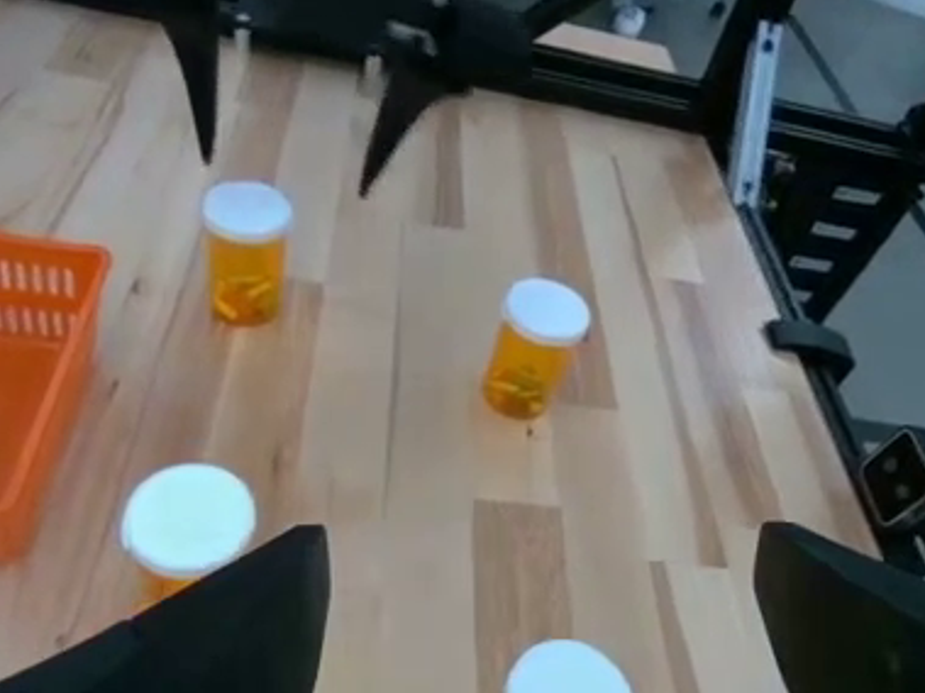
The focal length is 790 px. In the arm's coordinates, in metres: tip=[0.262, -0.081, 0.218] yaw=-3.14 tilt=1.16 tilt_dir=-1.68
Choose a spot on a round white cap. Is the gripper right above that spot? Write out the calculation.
Round white cap: pixel (547, 313)
Spot straight below the gripper: below the picture
Gap right in the picture ≈ 0.060 m
Gap up in the picture ≈ 0.259 m
Picture right, in the arm's axes = (cos(yaw), sin(yaw)) = (cos(-3.14), sin(-3.14)) = (-1.000, -0.002)
Picture up, in the arm's axes = (-sin(yaw), cos(yaw)) = (0.002, -1.000)
Move = gap right × picture right + gap up × picture up = 0.060 × (-1.000, -0.002) + 0.259 × (0.002, -1.000) = (-0.059, -0.259) m
Goal = tip + move = (0.262, -0.081) + (-0.059, -0.259) = (0.203, -0.340) m
Length of the move = √((-0.059)² + (-0.259)²) = 0.266 m
Lined up (within 0.02 m)? 0.266 ≥ 0.02, so no
